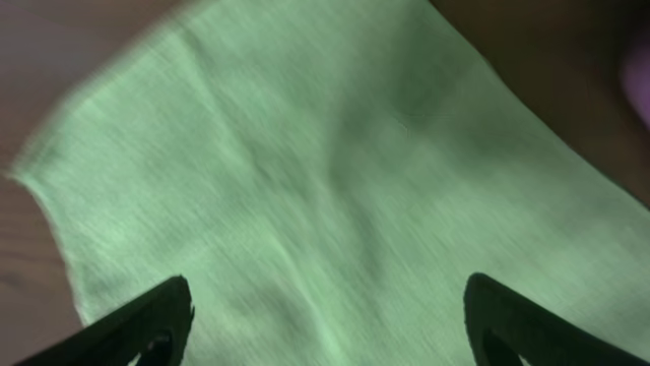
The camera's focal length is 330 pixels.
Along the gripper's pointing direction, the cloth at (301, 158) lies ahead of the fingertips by 0.101 metres.
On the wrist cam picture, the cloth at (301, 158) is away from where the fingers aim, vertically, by 0.006 metres up.
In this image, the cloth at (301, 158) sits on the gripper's left.
